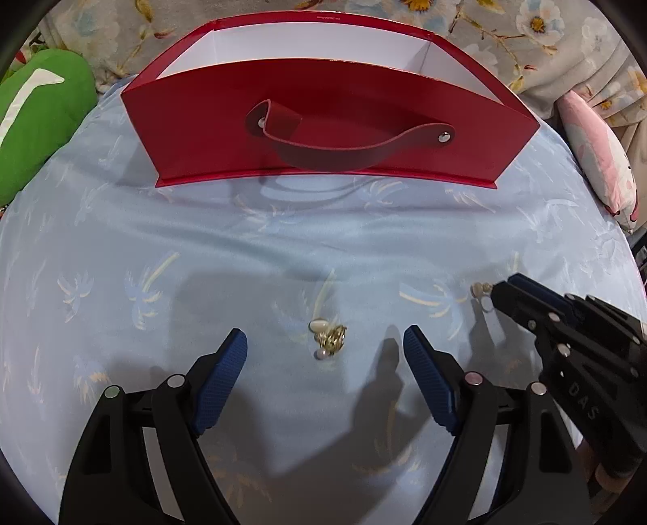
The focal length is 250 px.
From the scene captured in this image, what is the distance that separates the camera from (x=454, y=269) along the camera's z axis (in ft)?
0.509

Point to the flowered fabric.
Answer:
(505, 24)

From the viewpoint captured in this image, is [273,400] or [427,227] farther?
[427,227]

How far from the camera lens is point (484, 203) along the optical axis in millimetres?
194

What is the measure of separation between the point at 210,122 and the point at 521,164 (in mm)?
387

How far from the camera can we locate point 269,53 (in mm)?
257

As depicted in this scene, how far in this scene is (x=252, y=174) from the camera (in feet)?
0.583

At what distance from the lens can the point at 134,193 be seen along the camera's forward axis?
0.531ft

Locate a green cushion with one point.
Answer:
[39, 120]

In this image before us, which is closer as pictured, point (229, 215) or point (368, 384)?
point (368, 384)

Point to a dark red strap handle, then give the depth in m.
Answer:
(344,152), 0.128 m

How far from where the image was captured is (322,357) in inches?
4.75

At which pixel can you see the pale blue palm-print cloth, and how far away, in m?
[201,250], 0.143 m

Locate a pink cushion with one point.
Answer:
(595, 149)

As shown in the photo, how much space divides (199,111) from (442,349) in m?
0.207

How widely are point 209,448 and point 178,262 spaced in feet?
0.363

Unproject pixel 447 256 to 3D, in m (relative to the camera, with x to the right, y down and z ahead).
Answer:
(0.087, -0.004, 0.159)

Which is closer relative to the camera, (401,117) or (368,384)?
(368,384)

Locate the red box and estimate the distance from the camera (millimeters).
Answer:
[332,117], 142 millimeters

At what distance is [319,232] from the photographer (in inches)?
6.21

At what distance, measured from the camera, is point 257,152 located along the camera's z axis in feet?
0.534

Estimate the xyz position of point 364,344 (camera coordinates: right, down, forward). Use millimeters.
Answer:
(22, 44, 126)

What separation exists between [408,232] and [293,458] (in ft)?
0.510
